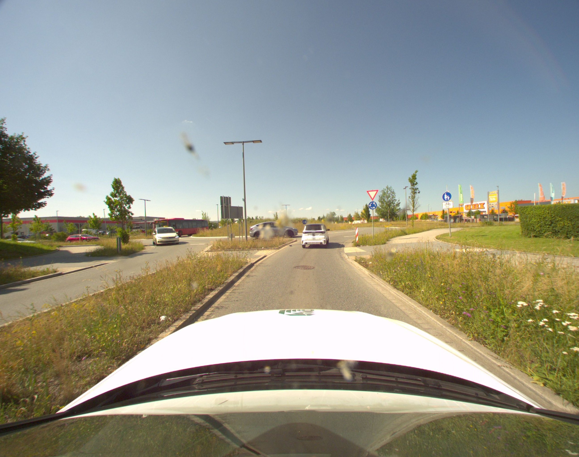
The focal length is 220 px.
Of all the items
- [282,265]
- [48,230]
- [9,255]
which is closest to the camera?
[282,265]

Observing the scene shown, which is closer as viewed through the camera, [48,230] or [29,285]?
[29,285]

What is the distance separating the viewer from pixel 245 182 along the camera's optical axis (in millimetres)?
14639

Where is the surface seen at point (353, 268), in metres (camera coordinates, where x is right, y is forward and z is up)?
(2.04, 7.35, -1.37)

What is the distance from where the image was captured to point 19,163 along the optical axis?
12.5 m

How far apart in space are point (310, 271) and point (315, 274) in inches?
20.4

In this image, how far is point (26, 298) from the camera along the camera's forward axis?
5308 mm

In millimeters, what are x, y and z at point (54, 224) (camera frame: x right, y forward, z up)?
(-83609, 75778, 796)

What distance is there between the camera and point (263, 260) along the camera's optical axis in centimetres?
936

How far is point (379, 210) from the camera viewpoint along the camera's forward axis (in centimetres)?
6065

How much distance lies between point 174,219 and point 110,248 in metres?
20.3

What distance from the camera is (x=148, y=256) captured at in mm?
12423

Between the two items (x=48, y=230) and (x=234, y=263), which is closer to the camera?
(x=234, y=263)

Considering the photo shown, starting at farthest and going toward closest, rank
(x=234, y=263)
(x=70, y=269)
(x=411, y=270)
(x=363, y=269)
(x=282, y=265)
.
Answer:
(x=70, y=269)
(x=282, y=265)
(x=234, y=263)
(x=363, y=269)
(x=411, y=270)

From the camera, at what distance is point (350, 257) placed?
9.07 metres

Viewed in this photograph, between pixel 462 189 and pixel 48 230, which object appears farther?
pixel 48 230

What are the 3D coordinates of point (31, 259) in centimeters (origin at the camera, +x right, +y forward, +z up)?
(-1509, 1246, -184)

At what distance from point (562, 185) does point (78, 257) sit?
3639 inches

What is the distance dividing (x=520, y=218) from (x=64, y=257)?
87.1ft

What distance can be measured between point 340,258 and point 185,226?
3431cm

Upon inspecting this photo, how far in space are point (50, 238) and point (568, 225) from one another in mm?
91671

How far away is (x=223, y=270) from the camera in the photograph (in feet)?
19.5

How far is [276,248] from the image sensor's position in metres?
13.0
